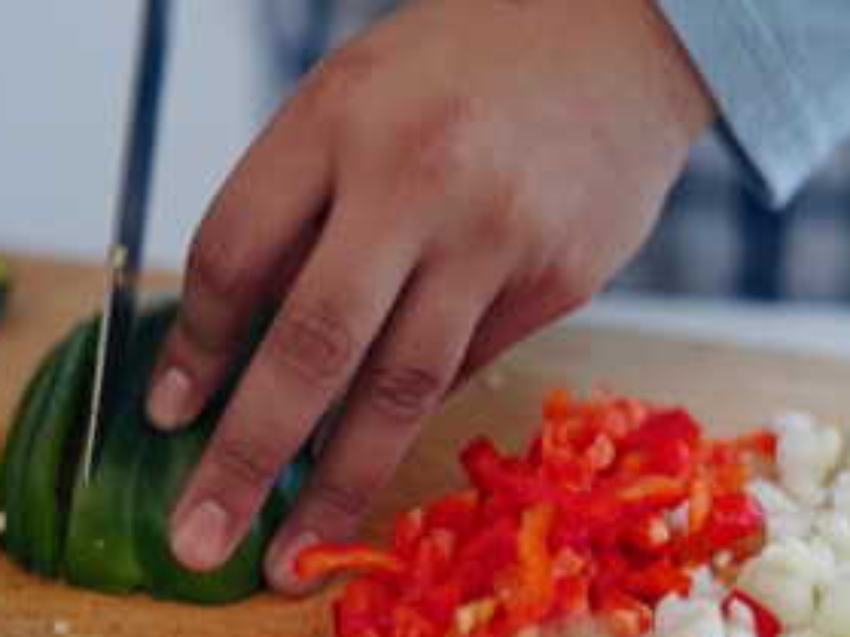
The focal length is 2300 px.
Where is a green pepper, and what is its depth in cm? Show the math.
Pixel: (117, 483)
Endpoints: (28, 385), (233, 601)
Apparent size = sqrt((233 - 28)^2 + (601 - 385)^2) = 298 px
Real size: about 7.2 cm
Depth = focal length * real size / apparent size = 2300 * 7.2 / 298 = 55.6 cm
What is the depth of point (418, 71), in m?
0.534
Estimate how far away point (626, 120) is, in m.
0.548
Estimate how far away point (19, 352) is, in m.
0.690
